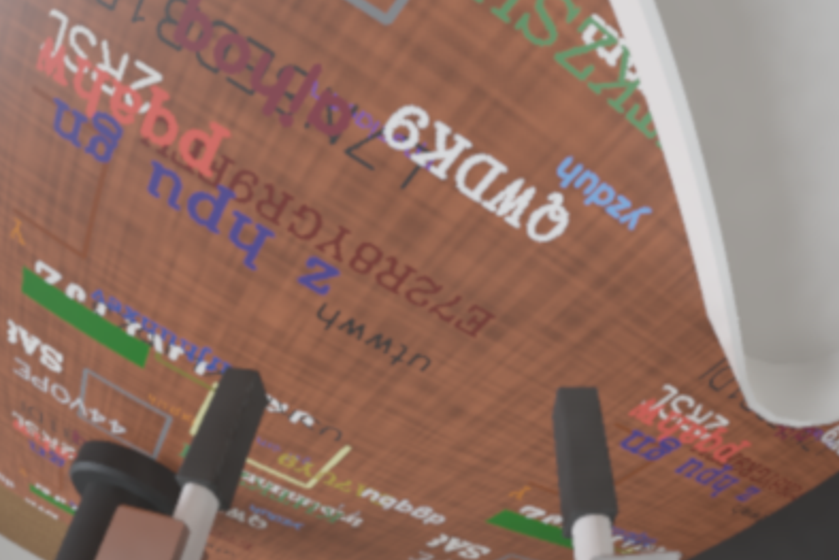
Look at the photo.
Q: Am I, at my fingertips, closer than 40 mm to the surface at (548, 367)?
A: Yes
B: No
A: B
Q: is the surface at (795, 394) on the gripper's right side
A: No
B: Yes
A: B
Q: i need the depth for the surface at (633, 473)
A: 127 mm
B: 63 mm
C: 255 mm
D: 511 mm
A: C
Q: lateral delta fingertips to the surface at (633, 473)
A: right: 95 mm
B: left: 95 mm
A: A
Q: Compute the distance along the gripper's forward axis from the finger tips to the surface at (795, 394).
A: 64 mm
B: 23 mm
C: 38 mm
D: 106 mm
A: C
